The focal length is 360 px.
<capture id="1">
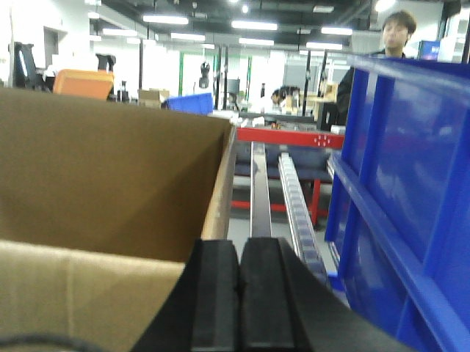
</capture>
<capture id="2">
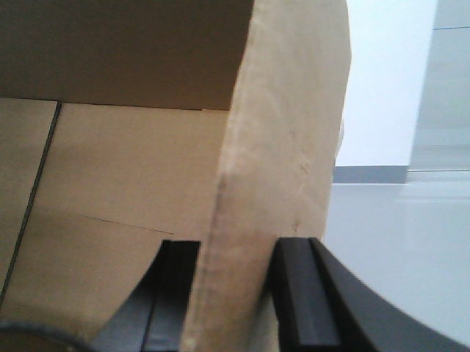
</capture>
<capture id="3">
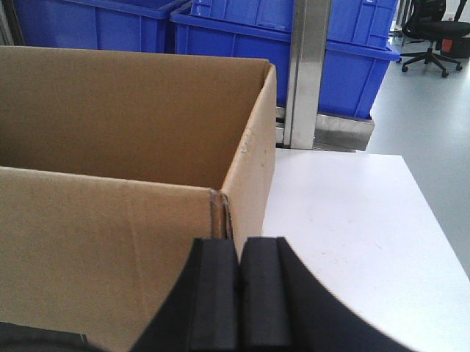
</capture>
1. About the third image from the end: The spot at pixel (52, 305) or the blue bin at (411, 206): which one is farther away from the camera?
The blue bin at (411, 206).
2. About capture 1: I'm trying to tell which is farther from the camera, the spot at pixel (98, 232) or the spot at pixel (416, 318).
The spot at pixel (98, 232).
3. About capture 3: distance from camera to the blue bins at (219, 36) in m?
0.736 m.
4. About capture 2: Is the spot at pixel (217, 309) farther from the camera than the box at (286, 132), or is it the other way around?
The box at (286, 132).
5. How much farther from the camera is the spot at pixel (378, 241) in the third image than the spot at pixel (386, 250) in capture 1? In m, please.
0.155 m.
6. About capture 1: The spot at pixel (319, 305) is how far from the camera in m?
0.077 m.
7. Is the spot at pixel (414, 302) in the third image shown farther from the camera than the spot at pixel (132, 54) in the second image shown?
Yes.
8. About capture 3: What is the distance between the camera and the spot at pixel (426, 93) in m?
2.884 m.
